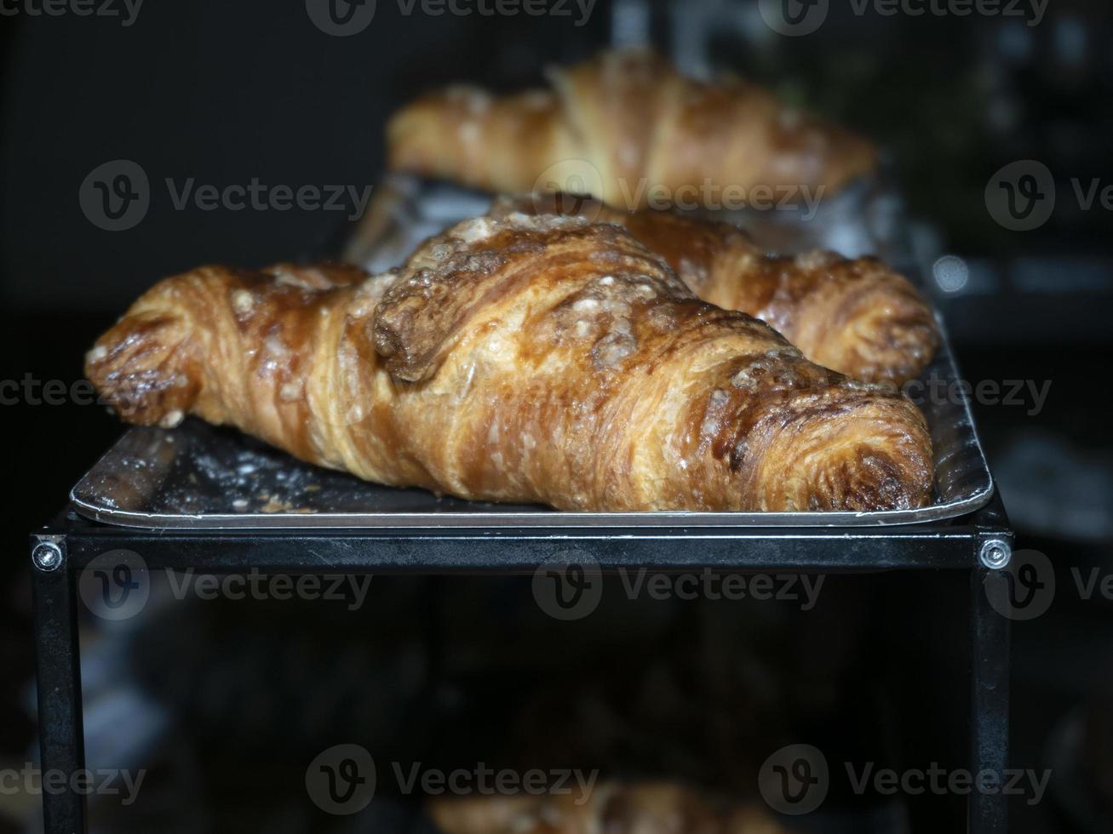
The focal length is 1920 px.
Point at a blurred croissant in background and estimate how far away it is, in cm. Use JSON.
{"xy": [624, 136], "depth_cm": 60.7}
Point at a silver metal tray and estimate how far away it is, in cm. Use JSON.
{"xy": [337, 499], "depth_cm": 40.1}
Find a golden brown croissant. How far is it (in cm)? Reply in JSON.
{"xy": [520, 381], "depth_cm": 37.9}
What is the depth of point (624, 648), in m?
0.534
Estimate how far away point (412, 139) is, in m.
0.623
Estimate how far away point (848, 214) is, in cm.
56.1
